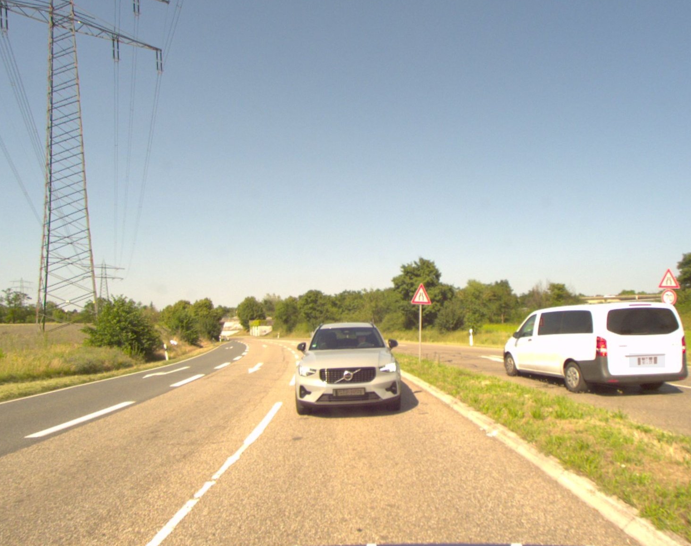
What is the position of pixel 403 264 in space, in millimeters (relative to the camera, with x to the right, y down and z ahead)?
(6604, -748, 47541)

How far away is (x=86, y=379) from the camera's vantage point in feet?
54.6

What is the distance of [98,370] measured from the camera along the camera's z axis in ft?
65.5

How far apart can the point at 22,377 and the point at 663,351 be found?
18271 millimetres

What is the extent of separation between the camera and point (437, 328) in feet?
142

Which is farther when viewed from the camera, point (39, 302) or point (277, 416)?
point (39, 302)

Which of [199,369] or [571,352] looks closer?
[571,352]

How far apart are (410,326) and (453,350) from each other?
24989 millimetres

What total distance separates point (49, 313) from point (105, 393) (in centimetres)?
5637

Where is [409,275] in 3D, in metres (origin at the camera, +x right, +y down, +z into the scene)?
(7.18, 0.38, 47.11)

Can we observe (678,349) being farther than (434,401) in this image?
No

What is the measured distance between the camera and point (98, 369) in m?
20.1

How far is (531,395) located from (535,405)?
1.34 metres

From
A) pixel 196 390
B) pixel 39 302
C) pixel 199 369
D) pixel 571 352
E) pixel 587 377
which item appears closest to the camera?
pixel 587 377

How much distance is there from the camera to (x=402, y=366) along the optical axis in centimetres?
1500

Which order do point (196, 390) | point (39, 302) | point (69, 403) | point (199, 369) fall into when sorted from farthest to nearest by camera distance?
1. point (39, 302)
2. point (199, 369)
3. point (196, 390)
4. point (69, 403)

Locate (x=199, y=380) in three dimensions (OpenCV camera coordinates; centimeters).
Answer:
(-499, 375, 1479)

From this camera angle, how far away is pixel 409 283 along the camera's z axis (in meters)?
46.2

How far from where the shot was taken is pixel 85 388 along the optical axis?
14.0m

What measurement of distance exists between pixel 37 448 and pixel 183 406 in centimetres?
329

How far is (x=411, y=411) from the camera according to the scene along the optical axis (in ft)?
26.2

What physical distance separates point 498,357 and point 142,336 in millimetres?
21531

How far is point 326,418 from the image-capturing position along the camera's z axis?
303 inches
